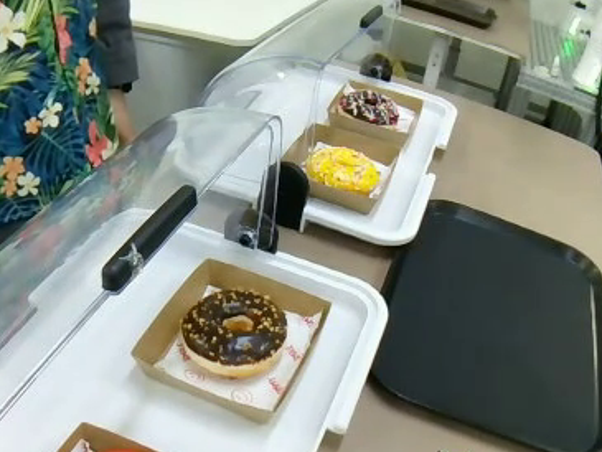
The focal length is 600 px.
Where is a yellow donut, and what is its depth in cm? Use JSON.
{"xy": [338, 167], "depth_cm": 72.6}
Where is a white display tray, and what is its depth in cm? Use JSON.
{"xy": [393, 223], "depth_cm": 69.7}
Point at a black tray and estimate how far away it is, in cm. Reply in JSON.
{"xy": [495, 335], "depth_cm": 58.2}
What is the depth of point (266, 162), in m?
0.586
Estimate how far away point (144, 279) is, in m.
0.593
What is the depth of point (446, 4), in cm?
158.5
